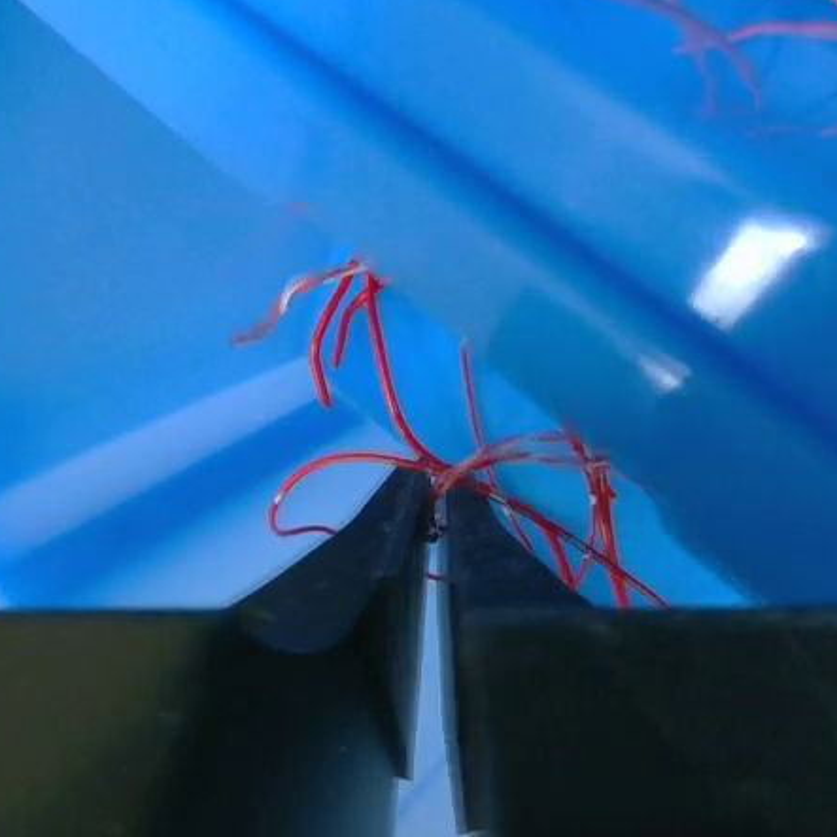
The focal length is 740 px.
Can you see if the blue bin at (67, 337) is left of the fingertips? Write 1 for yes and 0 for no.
1
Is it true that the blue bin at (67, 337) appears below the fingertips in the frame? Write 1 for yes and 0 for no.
0
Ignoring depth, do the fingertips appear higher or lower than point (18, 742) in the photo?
higher
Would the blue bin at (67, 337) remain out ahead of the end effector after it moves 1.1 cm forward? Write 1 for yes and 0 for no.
1
